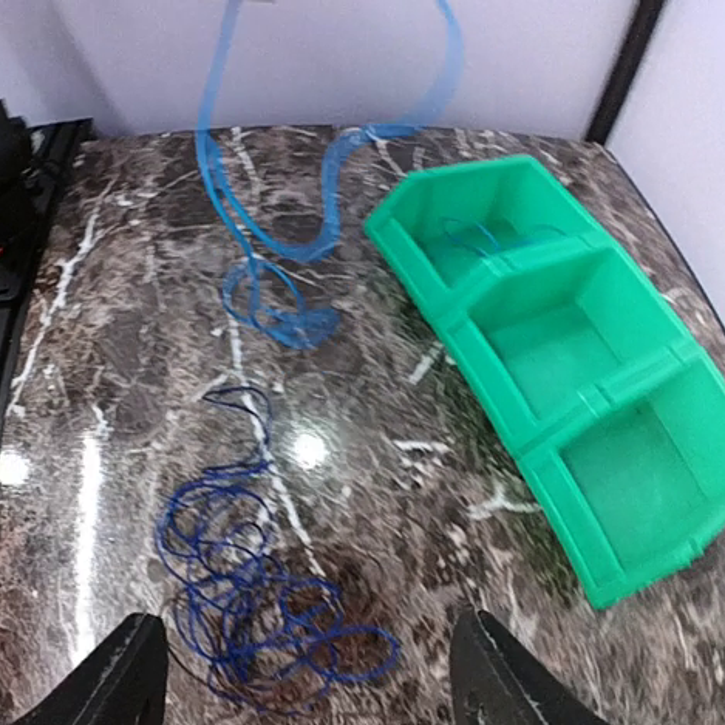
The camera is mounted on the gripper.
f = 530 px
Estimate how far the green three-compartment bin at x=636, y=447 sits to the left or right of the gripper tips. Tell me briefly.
I'd say 26.9 cm to the right.
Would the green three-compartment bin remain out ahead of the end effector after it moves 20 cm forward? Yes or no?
Yes.
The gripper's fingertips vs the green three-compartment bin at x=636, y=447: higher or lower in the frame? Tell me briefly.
In the frame, the gripper's fingertips appear lower than the green three-compartment bin at x=636, y=447.
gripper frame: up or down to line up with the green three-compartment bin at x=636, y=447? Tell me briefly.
It's down.
